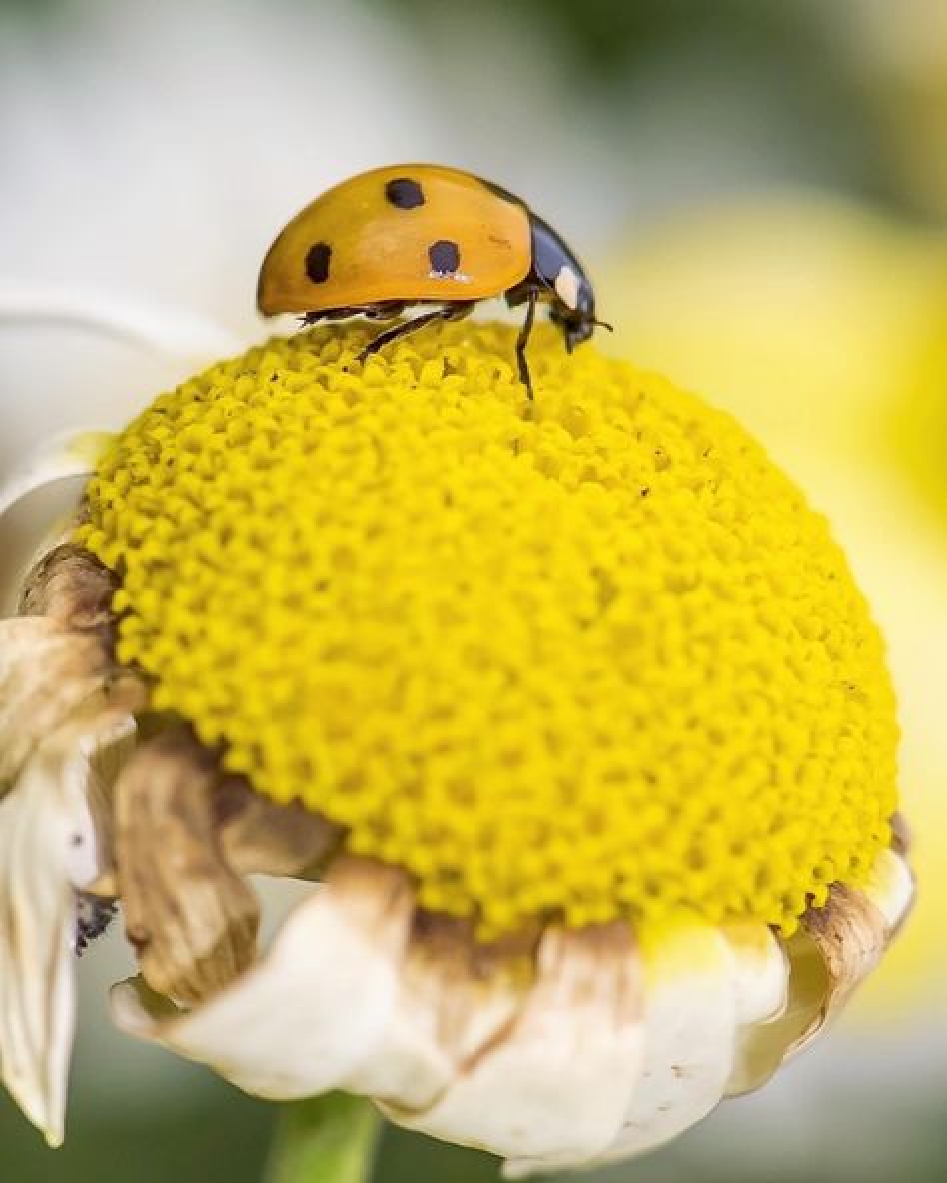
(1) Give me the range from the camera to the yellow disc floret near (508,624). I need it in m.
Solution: Looks like 0.066 m.
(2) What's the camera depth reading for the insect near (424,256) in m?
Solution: Close to 0.073 m.
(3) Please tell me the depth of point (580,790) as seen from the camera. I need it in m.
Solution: The camera is 0.066 m from point (580,790).
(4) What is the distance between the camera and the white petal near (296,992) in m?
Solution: Roughly 0.064 m from the viewpoint.
